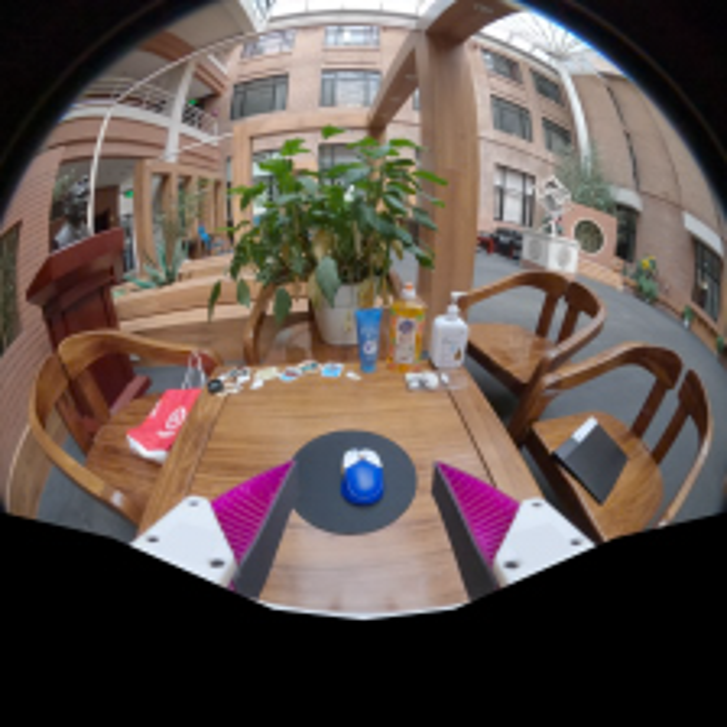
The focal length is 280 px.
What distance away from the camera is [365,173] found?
2.580ft

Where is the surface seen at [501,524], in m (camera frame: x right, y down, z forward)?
(0.054, 0.063, 0.088)

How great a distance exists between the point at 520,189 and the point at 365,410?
868.4cm

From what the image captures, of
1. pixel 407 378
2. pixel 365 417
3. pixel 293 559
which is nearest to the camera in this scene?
pixel 293 559

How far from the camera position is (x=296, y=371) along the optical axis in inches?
27.93

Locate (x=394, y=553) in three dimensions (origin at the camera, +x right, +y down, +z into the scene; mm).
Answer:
(41, 256, 316)

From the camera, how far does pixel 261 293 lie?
116.3 cm

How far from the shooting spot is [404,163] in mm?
826

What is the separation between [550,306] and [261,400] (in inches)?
57.92

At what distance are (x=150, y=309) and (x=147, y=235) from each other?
343.2cm

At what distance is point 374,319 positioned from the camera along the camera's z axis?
2.159 ft

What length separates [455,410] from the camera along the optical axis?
0.580 m

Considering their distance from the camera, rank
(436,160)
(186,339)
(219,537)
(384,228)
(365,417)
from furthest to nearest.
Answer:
(186,339) → (436,160) → (384,228) → (365,417) → (219,537)

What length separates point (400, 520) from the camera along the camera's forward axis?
36.3cm

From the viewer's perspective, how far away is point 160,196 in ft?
13.048

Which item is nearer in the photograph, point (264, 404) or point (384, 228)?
point (264, 404)

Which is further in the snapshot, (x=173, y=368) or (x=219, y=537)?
(x=173, y=368)

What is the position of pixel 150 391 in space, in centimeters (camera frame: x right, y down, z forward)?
(-139.5, 18.7, 146.0)

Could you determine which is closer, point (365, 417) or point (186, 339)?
point (365, 417)

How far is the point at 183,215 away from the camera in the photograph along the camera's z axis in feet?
14.655

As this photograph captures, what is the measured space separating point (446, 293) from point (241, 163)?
411.4cm

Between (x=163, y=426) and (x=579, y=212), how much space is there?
919.9 cm
